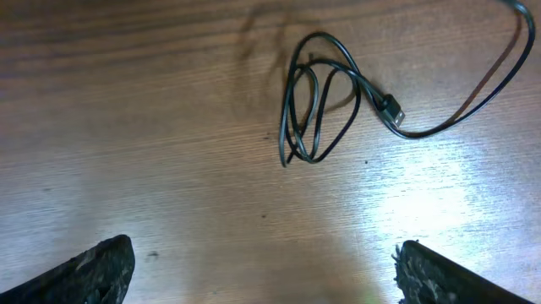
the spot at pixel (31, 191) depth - 245 mm
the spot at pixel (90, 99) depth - 216 mm
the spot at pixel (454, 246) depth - 253 mm
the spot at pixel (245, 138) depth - 223 mm
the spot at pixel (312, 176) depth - 233 mm
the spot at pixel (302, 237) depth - 254 mm
